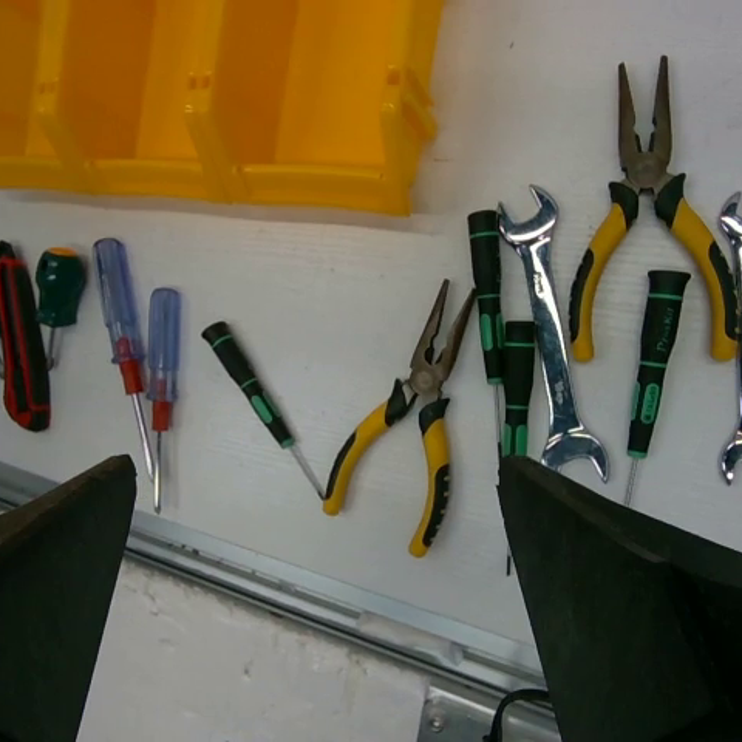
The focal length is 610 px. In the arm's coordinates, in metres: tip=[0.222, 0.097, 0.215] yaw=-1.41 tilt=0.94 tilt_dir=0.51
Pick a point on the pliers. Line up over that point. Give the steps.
Pliers: at (428, 374)
Going straight down, the gripper lands at: (481, 420)
Gap right in the image ≈ -0.028 m
Gap up in the image ≈ 0.027 m
Image right, in the arm's axes = (cos(yaw), sin(yaw)) = (cos(-1.41), sin(-1.41)) = (0.160, -0.987)
Image up, in the arm's axes = (-sin(yaw), cos(yaw)) = (0.987, 0.160)
Move = gap right × image right + gap up × image up = -0.028 × (0.160, -0.987) + 0.027 × (0.987, 0.160) = (0.022, 0.032) m
Goal = tip + move = (0.222, 0.097) + (0.022, 0.032) = (0.244, 0.129) m
Distance to move = √(0.022² + 0.032²) = 0.039 m
Lined up already (within 0.02 m)? 0.039 ≥ 0.02, so no
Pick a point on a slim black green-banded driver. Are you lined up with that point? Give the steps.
Slim black green-banded driver: at (665, 285)
Going straight down, the gripper lands at: (481, 420)
Gap right in the image ≈ 0.096 m
Gap up in the image ≈ 0.071 m
Image right, in the arm's axes = (cos(yaw), sin(yaw)) = (cos(-1.41), sin(-1.41)) = (0.160, -0.987)
Image up, in the arm's axes = (-sin(yaw), cos(yaw)) = (0.987, 0.160)
Move = gap right × image right + gap up × image up = 0.096 × (0.160, -0.987) + 0.071 × (0.987, 0.160) = (0.085, -0.083) m
Goal = tip + move = (0.222, 0.097) + (0.085, -0.083) = (0.307, 0.014) m
Distance to move = √(0.085² + (-0.083)²) = 0.119 m
Lined up (within 0.02 m)? 0.119 ≥ 0.02, so no
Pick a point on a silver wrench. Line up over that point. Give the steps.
Silver wrench: at (569, 441)
Going straight down, the gripper lands at: (481, 420)
Gap right in the image ≈ 0.048 m
Gap up in the image ≈ -0.011 m
Image right, in the arm's axes = (cos(yaw), sin(yaw)) = (cos(-1.41), sin(-1.41)) = (0.160, -0.987)
Image up, in the arm's axes = (-sin(yaw), cos(yaw)) = (0.987, 0.160)
Move = gap right × image right + gap up × image up = 0.048 × (0.160, -0.987) + (-0.011) × (0.987, 0.160) = (-0.003, -0.049) m
Goal = tip + move = (0.222, 0.097) + (-0.003, -0.049) = (0.219, 0.048) m
Distance to move = √((-0.003)² + (-0.049)²) = 0.049 m
Lined up already (within 0.02 m)? 0.049 ≥ 0.02, so no
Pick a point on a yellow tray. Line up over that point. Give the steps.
Yellow tray: at (246, 101)
Going straight down, the gripper lands at: (481, 420)
Gap right in the image ≈ -0.127 m
Gap up in the image ≈ 0.193 m
Image right, in the arm's axes = (cos(yaw), sin(yaw)) = (cos(-1.41), sin(-1.41)) = (0.160, -0.987)
Image up, in the arm's axes = (-sin(yaw), cos(yaw)) = (0.987, 0.160)
Move = gap right × image right + gap up × image up = -0.127 × (0.160, -0.987) + 0.193 × (0.987, 0.160) = (0.170, 0.156) m
Goal = tip + move = (0.222, 0.097) + (0.170, 0.156) = (0.392, 0.253) m
Distance to move = √(0.170² + 0.156²) = 0.231 m
Lined up already (within 0.02 m)? 0.231 ≥ 0.02, so no
